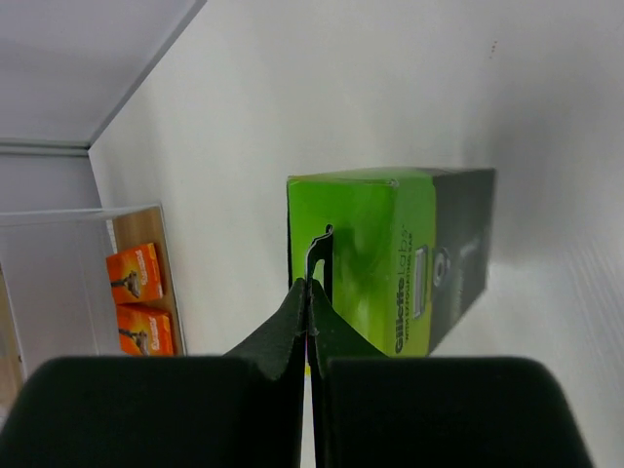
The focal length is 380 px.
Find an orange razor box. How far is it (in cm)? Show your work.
Pixel: (133, 267)
Endpoints: (129, 250), (139, 301)
Apparent size = sqrt((139 - 129)^2 + (301 - 250)^2) = 52 px
Real size ≈ 9.8 cm
Distance from the camera = focal length * real size / apparent size = 380 * 9.8 / 52 = 71.6 cm
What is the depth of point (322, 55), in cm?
42.6
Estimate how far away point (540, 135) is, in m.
0.302
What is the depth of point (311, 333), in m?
0.092
